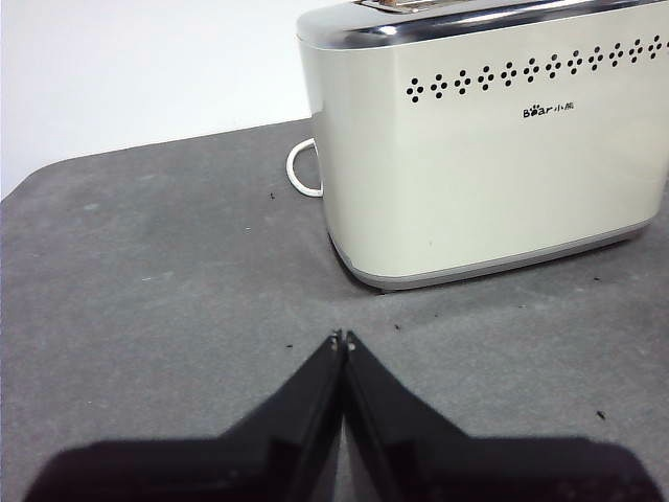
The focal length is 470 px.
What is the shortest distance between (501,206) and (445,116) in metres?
0.07

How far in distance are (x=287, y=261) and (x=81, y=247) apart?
8.78 inches

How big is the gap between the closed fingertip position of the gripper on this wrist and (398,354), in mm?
172

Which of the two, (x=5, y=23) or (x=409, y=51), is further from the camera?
(x=5, y=23)

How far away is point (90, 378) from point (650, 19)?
15.79 inches

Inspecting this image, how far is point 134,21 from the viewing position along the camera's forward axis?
654mm

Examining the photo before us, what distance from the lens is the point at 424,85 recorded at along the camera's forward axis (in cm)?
25.8

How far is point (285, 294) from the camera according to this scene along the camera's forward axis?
36.4 centimetres

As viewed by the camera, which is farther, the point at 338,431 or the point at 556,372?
the point at 556,372

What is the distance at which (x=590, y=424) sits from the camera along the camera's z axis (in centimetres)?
24.2

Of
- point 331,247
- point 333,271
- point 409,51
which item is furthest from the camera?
point 331,247

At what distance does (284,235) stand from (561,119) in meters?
0.25

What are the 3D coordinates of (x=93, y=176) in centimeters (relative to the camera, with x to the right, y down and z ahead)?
(-33.7, -10.2, 64.6)

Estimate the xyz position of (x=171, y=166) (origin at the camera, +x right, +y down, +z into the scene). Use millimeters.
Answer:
(-229, -114, 641)

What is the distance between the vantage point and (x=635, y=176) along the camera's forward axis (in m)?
0.32

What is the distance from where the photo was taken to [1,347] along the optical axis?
1.152 ft

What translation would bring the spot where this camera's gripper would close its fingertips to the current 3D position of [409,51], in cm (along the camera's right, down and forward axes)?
(3.5, -13.1, 11.5)

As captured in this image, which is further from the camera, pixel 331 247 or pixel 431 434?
pixel 331 247

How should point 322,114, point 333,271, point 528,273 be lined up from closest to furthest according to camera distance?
point 322,114
point 528,273
point 333,271

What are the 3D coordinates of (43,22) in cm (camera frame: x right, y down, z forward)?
(-39.9, -30.6, 63.2)

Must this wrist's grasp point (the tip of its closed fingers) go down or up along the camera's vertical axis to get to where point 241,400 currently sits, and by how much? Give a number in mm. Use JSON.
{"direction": "down", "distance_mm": 61}

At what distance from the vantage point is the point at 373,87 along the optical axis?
26.0cm

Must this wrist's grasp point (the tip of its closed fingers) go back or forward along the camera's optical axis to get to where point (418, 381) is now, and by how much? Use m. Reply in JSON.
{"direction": "forward", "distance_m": 0.145}

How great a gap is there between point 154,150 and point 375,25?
0.55 m

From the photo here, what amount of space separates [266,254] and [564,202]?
0.789 ft

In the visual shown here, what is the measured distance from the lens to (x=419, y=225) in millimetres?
305

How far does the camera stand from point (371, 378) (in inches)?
3.94
